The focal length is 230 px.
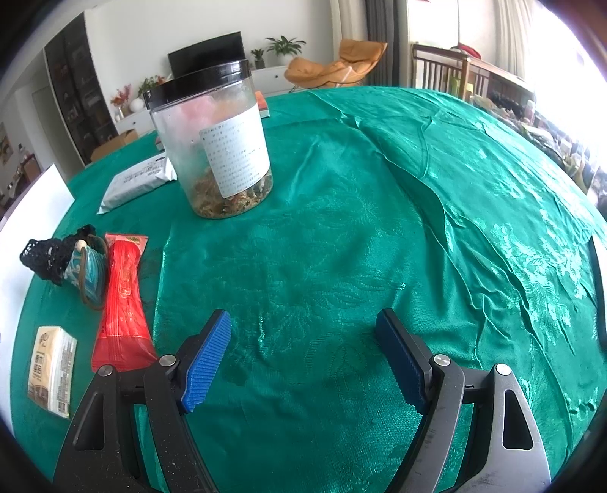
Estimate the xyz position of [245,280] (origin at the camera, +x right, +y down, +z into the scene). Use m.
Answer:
(-0.035, 0.019, 0.143)

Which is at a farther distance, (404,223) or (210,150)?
(404,223)

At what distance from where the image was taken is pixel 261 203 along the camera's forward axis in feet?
0.62

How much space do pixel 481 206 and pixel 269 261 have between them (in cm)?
19.2

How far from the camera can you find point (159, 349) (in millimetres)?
115

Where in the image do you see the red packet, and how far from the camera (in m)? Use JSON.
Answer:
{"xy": [123, 296], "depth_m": 0.117}

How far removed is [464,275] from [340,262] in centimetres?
8.5

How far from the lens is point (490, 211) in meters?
0.16

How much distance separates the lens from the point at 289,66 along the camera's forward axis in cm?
163.4

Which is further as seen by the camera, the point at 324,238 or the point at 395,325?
the point at 324,238

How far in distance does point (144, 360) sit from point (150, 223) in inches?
5.61

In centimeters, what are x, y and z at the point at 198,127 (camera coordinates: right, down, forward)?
(-6.5, -7.9, 12.5)

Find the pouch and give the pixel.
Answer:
(87,271)

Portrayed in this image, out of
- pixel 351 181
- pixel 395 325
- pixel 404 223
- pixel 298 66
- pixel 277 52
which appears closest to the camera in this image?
pixel 395 325

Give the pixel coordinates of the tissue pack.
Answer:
(51, 370)

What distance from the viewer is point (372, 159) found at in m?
0.22

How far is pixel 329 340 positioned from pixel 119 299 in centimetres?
13.1

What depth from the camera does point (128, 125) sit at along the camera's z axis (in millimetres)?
1998

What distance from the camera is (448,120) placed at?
12.05 inches

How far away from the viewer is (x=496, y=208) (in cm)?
16.2
